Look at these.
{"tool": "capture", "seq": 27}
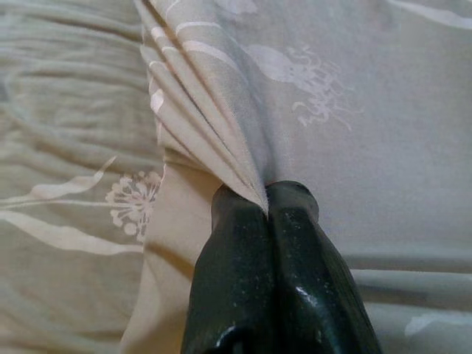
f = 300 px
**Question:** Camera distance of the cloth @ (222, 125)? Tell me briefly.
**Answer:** 8.6 centimeters from the camera.

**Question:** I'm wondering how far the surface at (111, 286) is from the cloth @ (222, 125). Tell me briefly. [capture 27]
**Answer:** Roughly 17.7 centimeters.

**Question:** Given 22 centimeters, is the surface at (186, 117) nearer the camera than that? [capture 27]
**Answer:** Yes.

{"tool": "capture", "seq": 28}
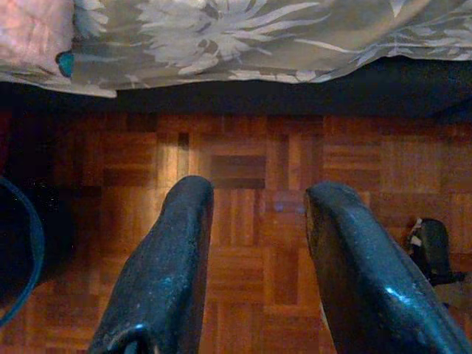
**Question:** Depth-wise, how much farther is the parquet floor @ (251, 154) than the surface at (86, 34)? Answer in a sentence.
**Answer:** I'd say 41.0 centimeters.

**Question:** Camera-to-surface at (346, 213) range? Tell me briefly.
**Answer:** Approximately 7.3 centimeters.

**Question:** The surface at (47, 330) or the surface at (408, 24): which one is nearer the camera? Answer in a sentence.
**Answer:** The surface at (408, 24) is in front.

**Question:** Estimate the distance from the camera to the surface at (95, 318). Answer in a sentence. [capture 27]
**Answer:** It's about 20.3 centimeters away.

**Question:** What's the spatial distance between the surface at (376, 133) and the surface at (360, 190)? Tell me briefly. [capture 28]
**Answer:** 14.2 centimeters or so.

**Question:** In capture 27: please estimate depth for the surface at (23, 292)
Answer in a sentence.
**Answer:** The camera is 20.1 centimeters from the surface at (23, 292).

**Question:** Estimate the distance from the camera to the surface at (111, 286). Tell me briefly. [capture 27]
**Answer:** 21.0 centimeters.

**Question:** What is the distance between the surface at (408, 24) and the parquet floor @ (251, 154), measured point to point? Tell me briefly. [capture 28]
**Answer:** 45.8 centimeters or so.

